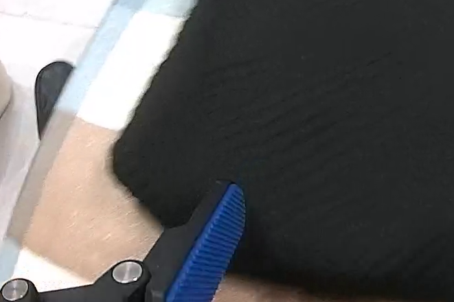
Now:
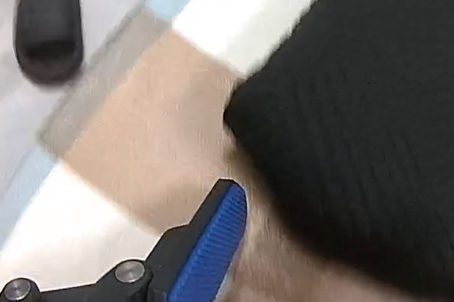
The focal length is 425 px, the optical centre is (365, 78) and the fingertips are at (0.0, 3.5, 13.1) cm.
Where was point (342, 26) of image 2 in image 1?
[213, 60]
